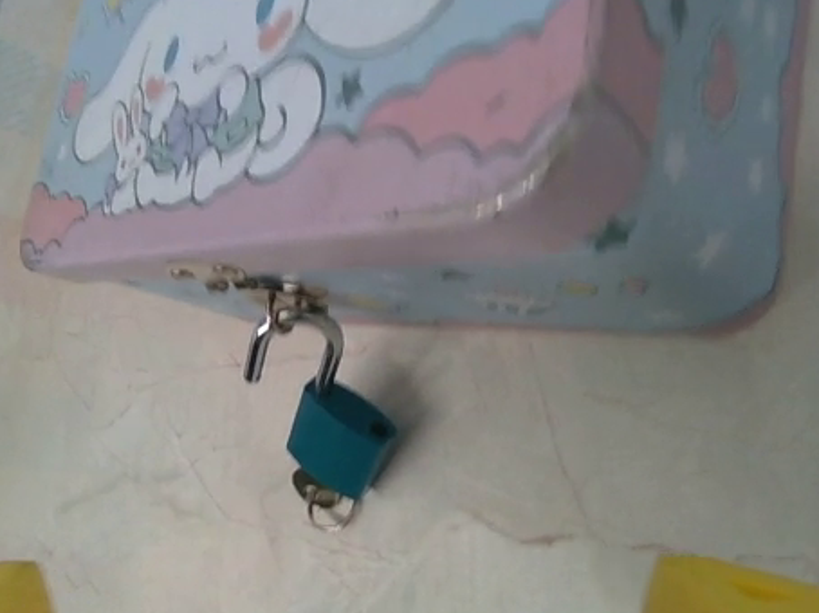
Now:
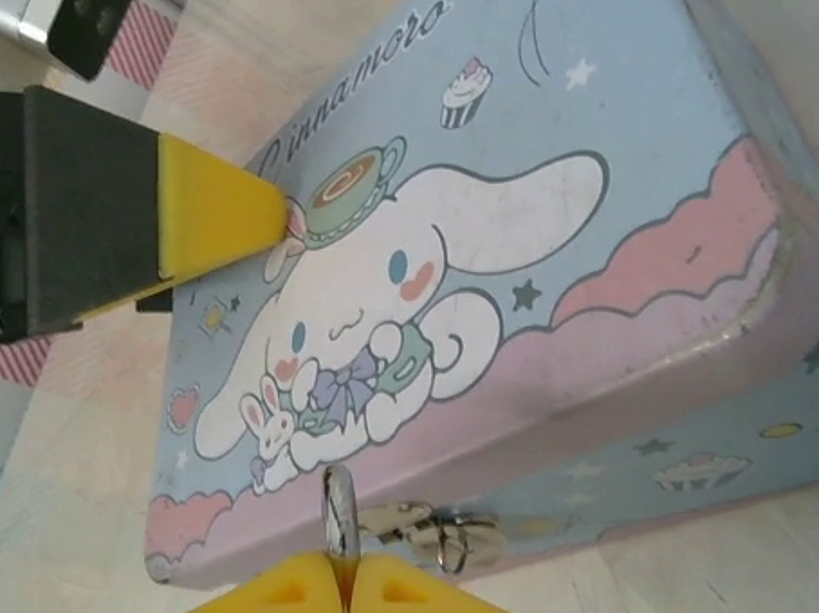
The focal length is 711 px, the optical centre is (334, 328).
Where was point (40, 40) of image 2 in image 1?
out of view
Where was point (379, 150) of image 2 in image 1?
out of view
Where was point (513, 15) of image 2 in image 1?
out of view
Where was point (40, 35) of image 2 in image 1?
out of view
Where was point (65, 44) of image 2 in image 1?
out of view
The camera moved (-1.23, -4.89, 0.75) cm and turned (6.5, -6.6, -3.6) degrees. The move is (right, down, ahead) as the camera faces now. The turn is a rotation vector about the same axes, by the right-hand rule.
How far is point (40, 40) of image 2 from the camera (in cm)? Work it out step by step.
Match in image 1: out of view, so can't triangulate
Estimated depth ~ 21.2 cm
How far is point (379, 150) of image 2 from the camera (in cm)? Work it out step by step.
Match in image 1: out of view, so can't triangulate
Estimated depth ~ 16.8 cm
